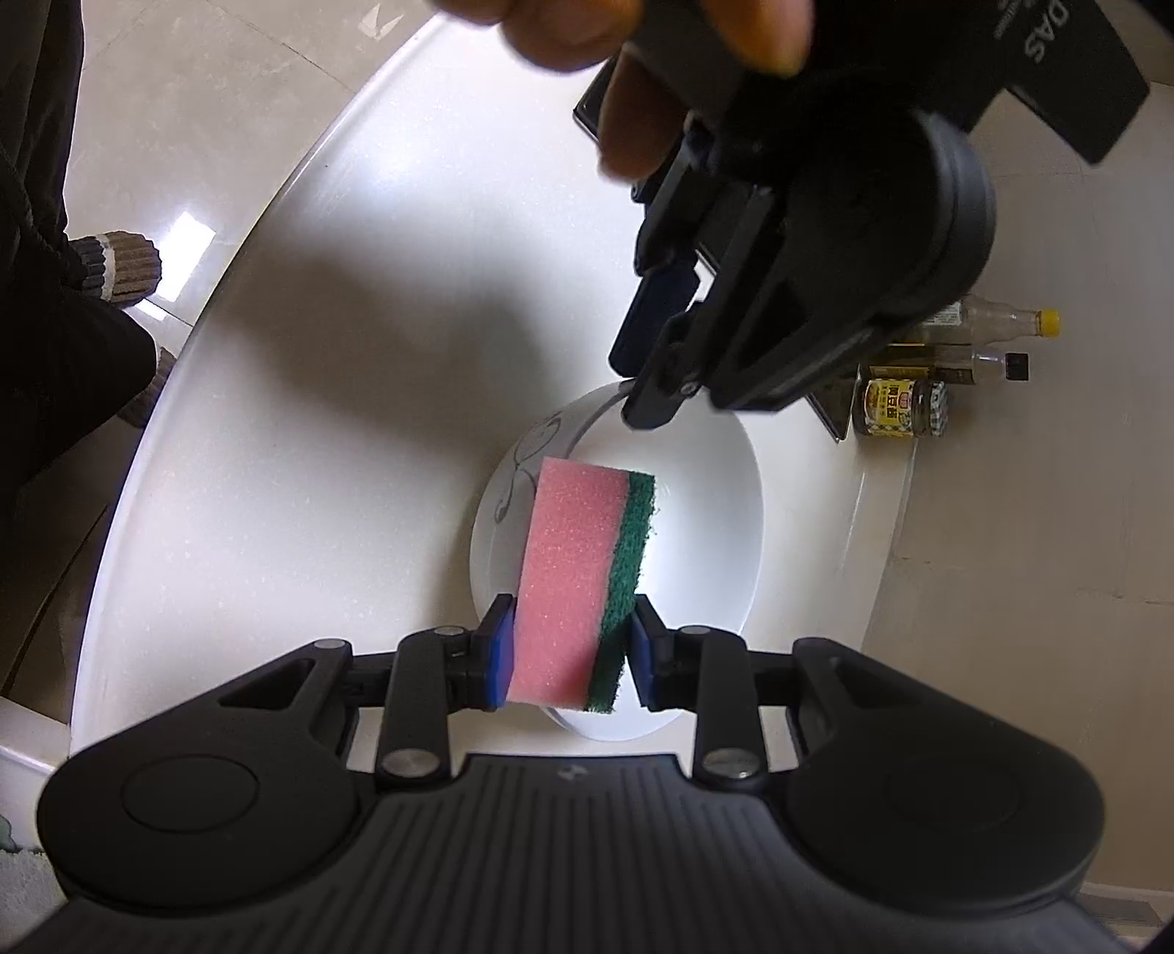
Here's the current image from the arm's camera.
How wide do my fingers need to spread to hold the sponge at column 580, row 580 in inches? Approximately 1.1 inches.
Longest side of the sponge at column 580, row 580 — how long in inches? Approximately 2.4 inches.
